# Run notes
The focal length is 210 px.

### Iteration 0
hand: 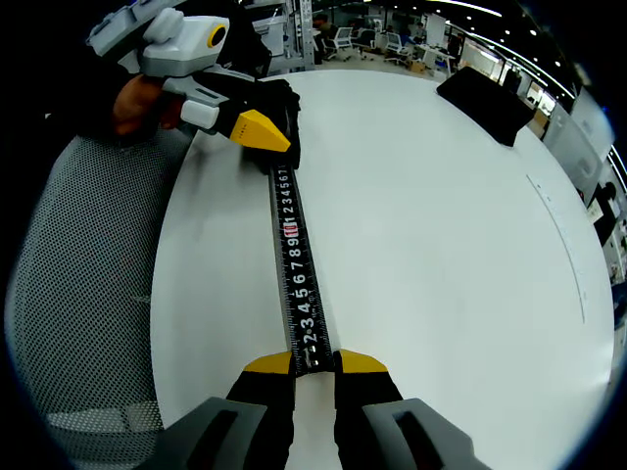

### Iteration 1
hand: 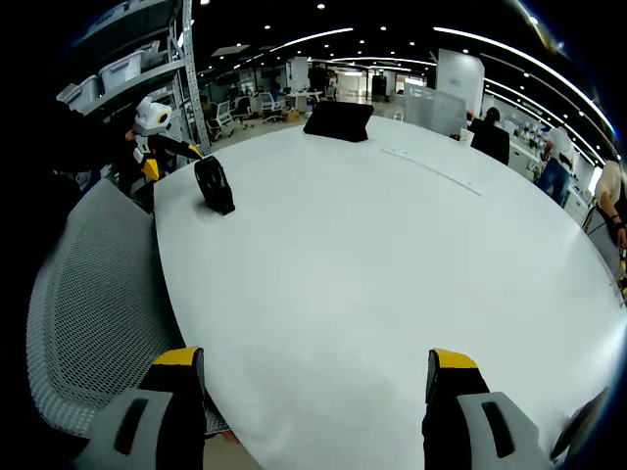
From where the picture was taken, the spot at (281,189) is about 361 millimeters away.
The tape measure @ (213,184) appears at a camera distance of 308 millimeters.
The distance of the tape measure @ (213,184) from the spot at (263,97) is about 4813 millimeters.
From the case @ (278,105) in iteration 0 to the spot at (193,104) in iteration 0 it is 82 millimeters.
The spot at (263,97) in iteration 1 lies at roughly 3662 millimeters from the camera.
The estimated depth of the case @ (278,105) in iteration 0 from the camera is 165 millimeters.
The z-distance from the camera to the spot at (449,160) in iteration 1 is 491 millimeters.
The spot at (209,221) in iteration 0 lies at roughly 180 millimeters from the camera.
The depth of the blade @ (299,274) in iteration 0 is 126 millimeters.
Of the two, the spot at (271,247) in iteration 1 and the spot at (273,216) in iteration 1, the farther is the spot at (273,216) in iteration 1.
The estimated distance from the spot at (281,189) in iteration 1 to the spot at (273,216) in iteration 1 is 81 millimeters.
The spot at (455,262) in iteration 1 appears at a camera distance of 232 millimeters.
